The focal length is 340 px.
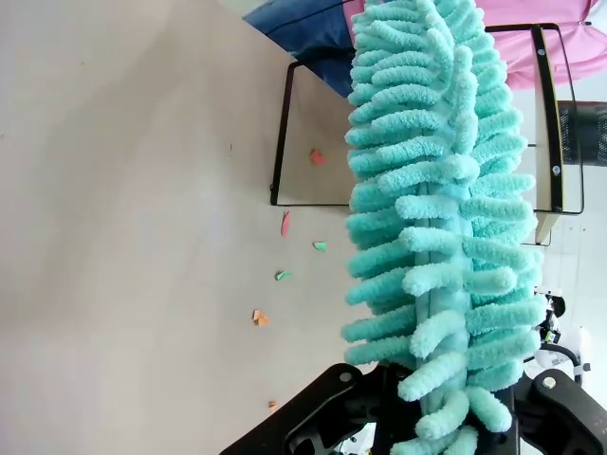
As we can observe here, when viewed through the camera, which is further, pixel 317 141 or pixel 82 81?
pixel 317 141

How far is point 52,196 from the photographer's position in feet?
0.766

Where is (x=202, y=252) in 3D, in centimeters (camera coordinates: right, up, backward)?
(-13.5, -0.9, -41.4)

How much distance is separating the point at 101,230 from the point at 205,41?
0.283 meters

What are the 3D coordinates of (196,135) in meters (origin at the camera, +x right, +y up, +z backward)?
(-0.141, 0.136, -0.394)

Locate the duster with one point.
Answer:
(432,218)

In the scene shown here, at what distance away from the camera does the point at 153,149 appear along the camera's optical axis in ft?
1.100

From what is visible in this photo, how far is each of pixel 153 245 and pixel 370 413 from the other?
313 mm

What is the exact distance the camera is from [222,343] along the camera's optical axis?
0.446 metres

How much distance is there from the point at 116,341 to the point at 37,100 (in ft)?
0.786

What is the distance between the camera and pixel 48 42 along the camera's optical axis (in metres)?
0.200

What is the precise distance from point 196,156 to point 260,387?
37.0cm

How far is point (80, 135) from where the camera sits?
0.829 ft

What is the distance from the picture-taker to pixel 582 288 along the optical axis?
1663mm

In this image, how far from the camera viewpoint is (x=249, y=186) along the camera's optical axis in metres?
0.501

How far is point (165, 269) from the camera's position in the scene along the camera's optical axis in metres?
0.360

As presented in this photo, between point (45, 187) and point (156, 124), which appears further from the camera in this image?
point (156, 124)
